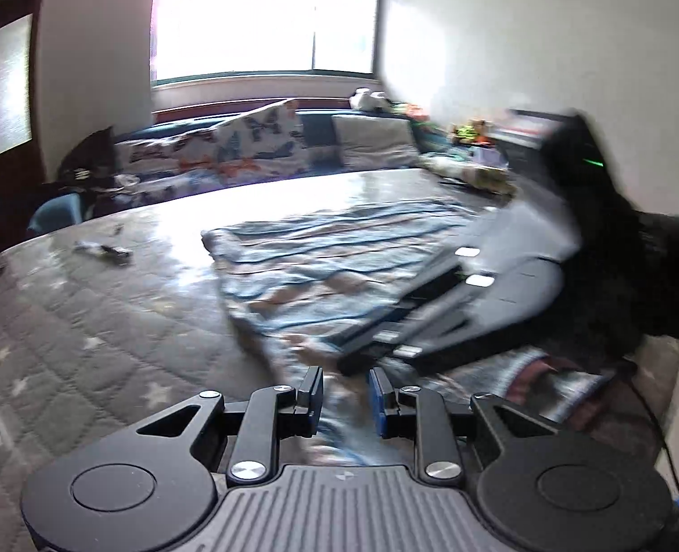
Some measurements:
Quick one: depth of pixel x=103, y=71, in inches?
51.0 in.
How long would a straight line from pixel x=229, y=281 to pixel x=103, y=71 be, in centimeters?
202.8 cm.
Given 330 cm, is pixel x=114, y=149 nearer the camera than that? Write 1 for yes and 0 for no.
1
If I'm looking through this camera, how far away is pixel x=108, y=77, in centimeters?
133.4 cm.
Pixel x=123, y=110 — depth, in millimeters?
1493 mm.
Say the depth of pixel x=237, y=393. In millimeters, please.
204 mm.
